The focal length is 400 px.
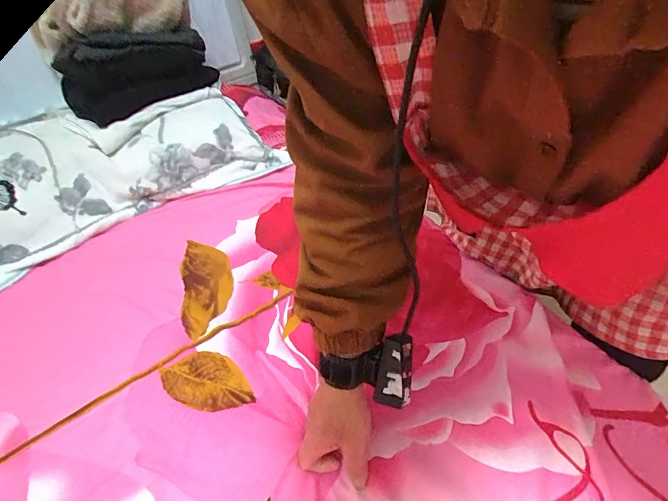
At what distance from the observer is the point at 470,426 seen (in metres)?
0.463

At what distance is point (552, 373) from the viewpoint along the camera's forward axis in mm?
507

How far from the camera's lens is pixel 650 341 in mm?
511

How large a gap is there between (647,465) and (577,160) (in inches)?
15.72

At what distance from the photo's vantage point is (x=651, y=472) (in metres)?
0.440

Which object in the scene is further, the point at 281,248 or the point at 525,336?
the point at 281,248

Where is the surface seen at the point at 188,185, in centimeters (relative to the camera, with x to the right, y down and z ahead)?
(-28.2, -12.6, 77.8)

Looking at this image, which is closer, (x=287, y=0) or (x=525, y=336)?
(x=287, y=0)

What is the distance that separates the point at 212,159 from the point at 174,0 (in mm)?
328

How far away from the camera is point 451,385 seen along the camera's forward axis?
1.639 feet

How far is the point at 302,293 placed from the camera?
1.318ft

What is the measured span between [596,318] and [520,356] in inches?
5.30

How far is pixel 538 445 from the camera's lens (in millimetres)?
447

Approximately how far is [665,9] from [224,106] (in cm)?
79.5

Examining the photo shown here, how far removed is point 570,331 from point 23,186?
0.896 metres

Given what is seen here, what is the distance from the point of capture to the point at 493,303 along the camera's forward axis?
58.8 cm

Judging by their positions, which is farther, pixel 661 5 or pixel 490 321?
pixel 490 321

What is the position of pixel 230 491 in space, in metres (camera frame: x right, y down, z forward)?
(-0.115, 0.270, 0.449)

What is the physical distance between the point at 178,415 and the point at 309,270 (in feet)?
0.926

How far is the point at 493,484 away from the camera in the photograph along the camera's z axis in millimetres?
428

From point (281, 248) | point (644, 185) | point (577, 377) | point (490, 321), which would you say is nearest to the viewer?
point (644, 185)

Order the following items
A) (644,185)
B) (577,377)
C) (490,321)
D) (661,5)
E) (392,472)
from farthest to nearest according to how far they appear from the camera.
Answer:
(490,321) → (577,377) → (392,472) → (644,185) → (661,5)

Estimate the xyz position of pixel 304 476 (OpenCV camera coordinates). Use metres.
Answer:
(-0.034, 0.256, 0.455)
